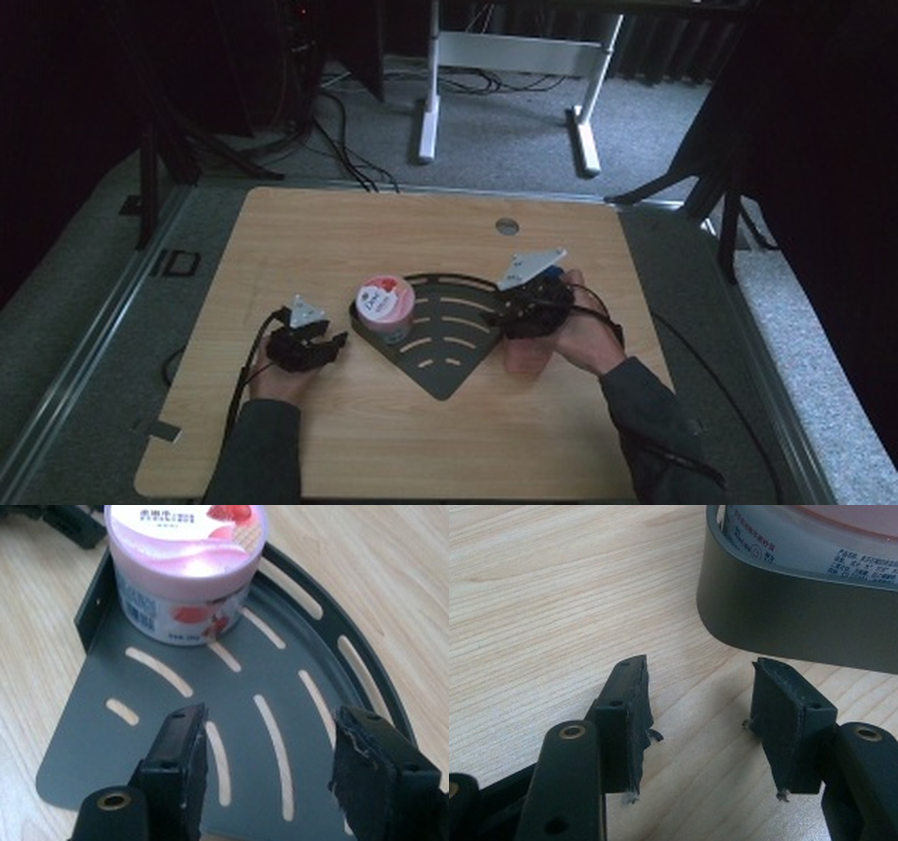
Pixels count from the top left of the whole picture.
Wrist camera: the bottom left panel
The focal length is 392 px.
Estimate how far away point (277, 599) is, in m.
0.304
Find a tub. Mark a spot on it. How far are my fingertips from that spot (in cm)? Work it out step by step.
Where the fingertips would meet: at (263, 743), depth ≈ 11.2 cm
Tub: at (185, 566), depth ≈ 21.7 cm
Forward = object depth - fingertip depth = 21.7 - 11.2 = 10.5 cm
Right of the fingertips ≈ -3.5 cm
Down from the fingertips ≈ -9.2 cm
Total distance = √(forward² + right² + down²) = √(10.5² + (-3.5)² + (-9.2)²) = 14.4 cm
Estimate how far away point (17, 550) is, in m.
0.289
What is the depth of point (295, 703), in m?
0.276
